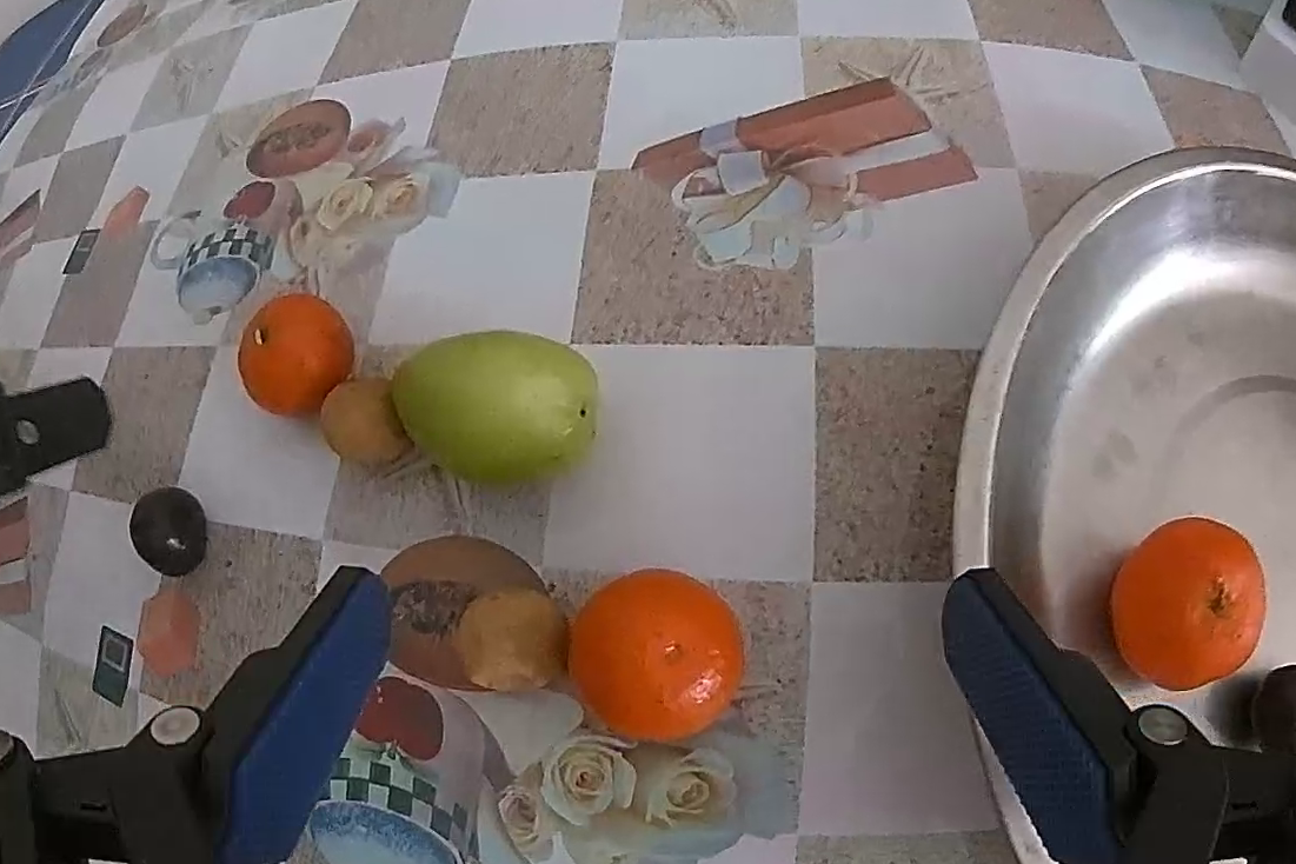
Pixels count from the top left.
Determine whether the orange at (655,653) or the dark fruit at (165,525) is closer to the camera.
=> orange
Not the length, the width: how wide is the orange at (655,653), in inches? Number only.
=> 1.4
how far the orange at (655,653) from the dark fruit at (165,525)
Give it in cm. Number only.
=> 15.0
